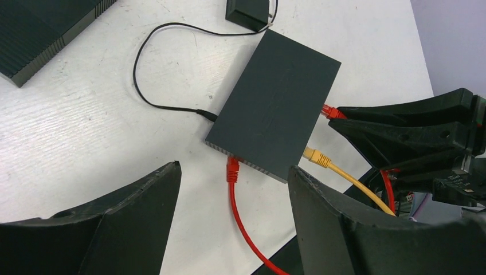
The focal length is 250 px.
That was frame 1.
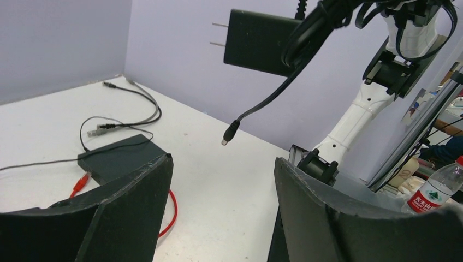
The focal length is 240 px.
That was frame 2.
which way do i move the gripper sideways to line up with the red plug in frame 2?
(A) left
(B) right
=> (A)
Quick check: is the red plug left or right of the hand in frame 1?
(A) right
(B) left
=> (A)
